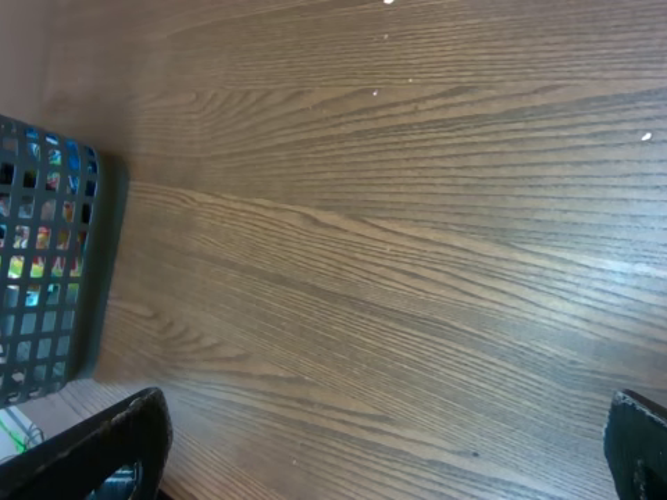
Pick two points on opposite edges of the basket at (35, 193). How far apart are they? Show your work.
Physical span ≈ 35.7 cm
Edge pixels: (36, 127), (36, 396)
Span in pixels = 396 − 127 = 269 px
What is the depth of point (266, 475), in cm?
45.7
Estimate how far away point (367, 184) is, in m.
0.41
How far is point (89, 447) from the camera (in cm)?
7.1
